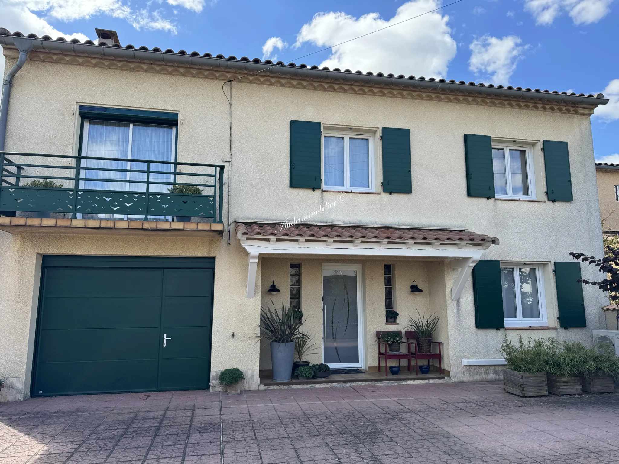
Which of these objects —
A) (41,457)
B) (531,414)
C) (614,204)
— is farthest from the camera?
(614,204)

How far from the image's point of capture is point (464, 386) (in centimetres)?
831

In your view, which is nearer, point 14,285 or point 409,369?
point 14,285

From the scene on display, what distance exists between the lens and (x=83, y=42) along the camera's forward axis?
7.63 m

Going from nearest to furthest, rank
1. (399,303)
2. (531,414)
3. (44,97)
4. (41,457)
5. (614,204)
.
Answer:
(41,457) → (531,414) → (44,97) → (399,303) → (614,204)

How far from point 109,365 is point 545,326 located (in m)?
9.11

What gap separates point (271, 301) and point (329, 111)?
4299 mm

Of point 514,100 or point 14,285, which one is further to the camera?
point 514,100

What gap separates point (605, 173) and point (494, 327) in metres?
9.66

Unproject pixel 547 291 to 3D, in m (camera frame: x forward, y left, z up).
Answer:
(9.58, -5.45, -1.37)

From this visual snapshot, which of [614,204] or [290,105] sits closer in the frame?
[290,105]

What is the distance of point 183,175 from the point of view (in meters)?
8.15

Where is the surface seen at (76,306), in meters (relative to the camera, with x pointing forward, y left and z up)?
(7.70, 4.28, -1.37)

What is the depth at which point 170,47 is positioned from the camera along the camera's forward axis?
800cm

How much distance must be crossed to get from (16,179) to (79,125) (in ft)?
5.00

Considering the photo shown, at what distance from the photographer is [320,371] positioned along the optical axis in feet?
27.7

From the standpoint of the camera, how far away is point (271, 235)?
7.18 m

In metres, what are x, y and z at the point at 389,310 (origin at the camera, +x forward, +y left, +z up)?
(9.50, -1.81, -1.79)

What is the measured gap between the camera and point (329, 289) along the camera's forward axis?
952 cm

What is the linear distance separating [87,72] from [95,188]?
2.25 metres

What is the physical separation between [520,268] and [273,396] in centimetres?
633

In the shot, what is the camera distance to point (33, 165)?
695cm

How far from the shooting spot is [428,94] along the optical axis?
375 inches
